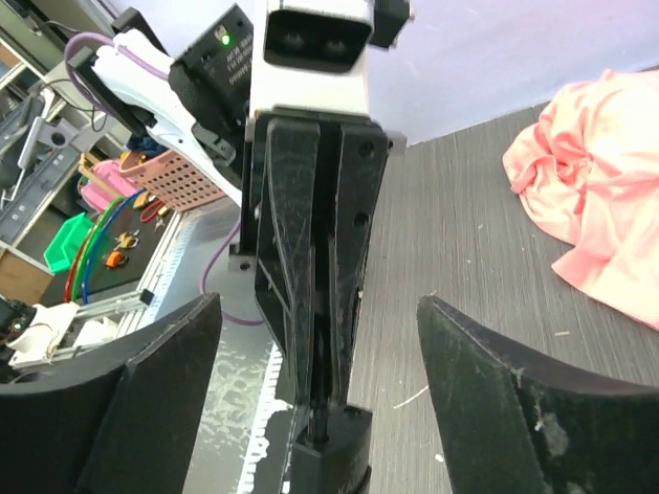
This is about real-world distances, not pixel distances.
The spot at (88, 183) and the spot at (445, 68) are 3377 mm apart.
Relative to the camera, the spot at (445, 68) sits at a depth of 676 mm.
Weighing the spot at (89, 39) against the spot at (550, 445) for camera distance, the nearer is the spot at (550, 445).
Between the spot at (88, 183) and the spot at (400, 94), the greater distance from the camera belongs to the spot at (88, 183).
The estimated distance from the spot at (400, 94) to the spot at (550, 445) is 734 mm.
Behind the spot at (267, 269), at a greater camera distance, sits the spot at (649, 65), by 402 mm.
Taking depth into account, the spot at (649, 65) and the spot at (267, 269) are 704 mm apart.
